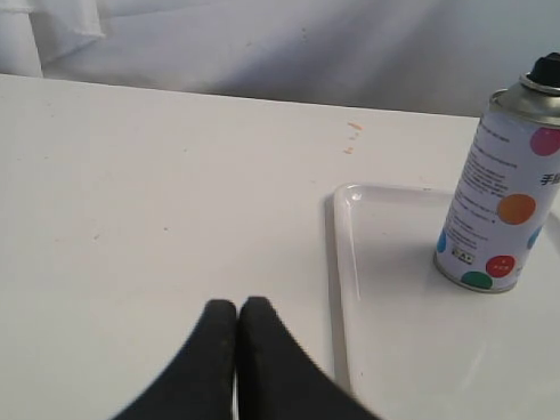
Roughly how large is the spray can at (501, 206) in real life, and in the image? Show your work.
Actual size ≈ 16.2 cm
Endpoints: (471, 289), (558, 53)
Apparent size = √((558 - 471)² + (289 - 53)²) = 252 px
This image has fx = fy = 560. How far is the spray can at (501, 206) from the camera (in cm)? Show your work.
Distance = focal length × actual size / apparent size = 560 × 16.2 / 252 = 36.0 cm
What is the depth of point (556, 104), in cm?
33.3
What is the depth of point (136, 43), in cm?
81.9
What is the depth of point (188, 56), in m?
0.82
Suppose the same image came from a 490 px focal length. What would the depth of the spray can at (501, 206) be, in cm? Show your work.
Distance = focal length × actual size / apparent size = 490 × 16.2 / 252 = 31.5 cm
